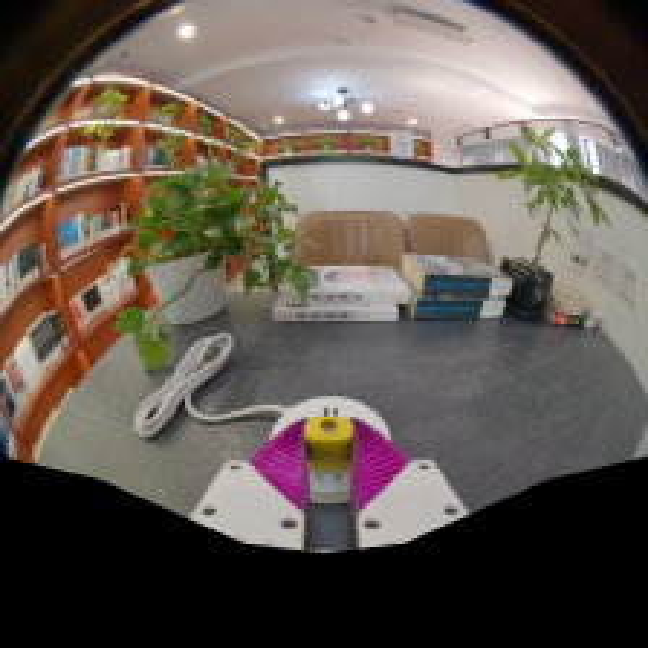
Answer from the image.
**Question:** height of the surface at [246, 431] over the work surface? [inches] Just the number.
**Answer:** 0.0

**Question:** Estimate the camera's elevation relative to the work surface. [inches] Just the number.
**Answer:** 8.1

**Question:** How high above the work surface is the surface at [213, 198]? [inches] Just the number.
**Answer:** 8.7

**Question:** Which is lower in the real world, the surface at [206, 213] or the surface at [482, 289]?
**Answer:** surface at [482, 289]

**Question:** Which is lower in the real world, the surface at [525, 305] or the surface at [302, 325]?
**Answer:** surface at [302, 325]

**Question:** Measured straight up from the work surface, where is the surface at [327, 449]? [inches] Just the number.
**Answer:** 3.1

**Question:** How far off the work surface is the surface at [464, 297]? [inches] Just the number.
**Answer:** 1.7

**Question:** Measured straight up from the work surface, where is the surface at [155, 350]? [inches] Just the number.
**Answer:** 1.0

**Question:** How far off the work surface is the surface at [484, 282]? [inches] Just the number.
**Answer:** 2.9

